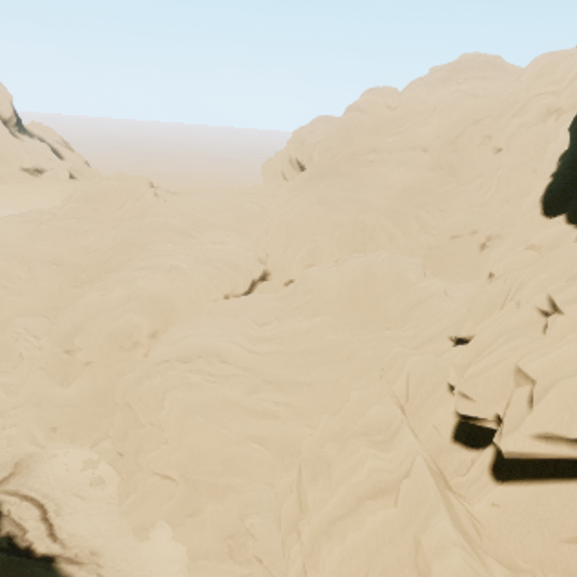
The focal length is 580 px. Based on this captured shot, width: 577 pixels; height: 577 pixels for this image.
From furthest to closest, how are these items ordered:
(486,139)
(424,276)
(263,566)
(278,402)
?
1. (486,139)
2. (424,276)
3. (278,402)
4. (263,566)

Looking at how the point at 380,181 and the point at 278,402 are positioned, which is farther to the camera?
the point at 380,181

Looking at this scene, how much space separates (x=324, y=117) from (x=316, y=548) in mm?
52667

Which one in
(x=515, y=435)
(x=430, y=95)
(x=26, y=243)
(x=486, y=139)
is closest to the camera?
(x=515, y=435)

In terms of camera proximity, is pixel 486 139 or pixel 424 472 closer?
pixel 424 472

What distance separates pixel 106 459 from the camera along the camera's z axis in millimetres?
36978

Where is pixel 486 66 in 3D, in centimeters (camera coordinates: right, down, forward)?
(1889, -2096, 5424)

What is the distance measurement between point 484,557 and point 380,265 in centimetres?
2499

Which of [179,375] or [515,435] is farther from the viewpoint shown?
[179,375]

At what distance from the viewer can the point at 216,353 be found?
3238 centimetres

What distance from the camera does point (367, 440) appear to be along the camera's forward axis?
11.8 metres

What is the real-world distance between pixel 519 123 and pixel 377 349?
69.0ft

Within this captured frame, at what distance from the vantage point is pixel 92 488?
36.4 meters

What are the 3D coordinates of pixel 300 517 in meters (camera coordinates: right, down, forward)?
(0.31, 5.14, 13.05)

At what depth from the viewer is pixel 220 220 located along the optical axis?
164 feet

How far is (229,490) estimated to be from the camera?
1149 inches

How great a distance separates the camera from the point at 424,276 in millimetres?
33550

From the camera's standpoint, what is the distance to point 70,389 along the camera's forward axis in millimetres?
41856

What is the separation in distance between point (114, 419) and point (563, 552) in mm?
33415

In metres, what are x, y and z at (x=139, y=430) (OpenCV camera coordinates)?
(-8.42, 8.17, 34.30)

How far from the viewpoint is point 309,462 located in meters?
12.6

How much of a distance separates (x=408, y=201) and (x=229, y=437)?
838 inches

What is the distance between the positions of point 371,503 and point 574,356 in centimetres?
477
